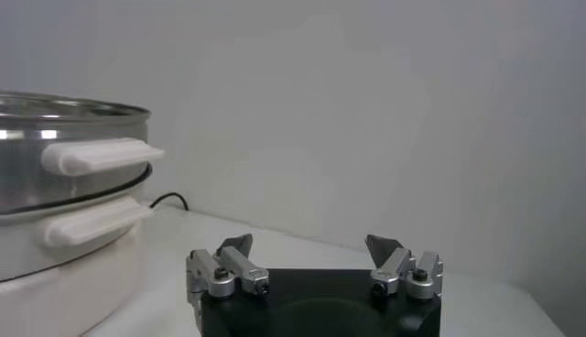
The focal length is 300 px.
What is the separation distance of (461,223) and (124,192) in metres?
0.501

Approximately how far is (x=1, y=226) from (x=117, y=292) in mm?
142

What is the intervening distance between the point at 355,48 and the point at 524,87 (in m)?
0.259

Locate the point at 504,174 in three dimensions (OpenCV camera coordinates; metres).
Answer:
(0.330, 0.007, 0.473)

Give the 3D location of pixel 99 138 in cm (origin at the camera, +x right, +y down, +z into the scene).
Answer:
(-17.6, -2.8, 26.5)

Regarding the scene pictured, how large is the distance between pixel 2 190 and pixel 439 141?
528 mm

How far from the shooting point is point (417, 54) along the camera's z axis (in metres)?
0.473

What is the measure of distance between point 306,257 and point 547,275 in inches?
15.48

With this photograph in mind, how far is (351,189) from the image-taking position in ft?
1.784

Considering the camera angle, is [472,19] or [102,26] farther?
[102,26]

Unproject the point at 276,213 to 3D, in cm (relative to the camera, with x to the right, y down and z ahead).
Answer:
(-3.8, 8.7, 59.4)

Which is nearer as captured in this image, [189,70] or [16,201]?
[16,201]

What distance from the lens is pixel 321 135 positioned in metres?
0.540

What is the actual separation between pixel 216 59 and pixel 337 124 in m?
0.263

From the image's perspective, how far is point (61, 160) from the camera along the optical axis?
0.224 metres

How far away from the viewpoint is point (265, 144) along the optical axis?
0.573 m

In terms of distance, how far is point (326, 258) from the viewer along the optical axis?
518mm

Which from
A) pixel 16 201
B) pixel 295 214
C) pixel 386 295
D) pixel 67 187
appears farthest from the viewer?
pixel 295 214

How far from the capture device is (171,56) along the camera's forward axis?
59.9 centimetres

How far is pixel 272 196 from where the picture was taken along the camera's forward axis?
23.18 inches

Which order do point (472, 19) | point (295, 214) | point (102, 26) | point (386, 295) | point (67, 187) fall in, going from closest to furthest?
1. point (386, 295)
2. point (67, 187)
3. point (472, 19)
4. point (295, 214)
5. point (102, 26)

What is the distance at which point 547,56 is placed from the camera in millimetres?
428

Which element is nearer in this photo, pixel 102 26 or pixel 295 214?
pixel 295 214
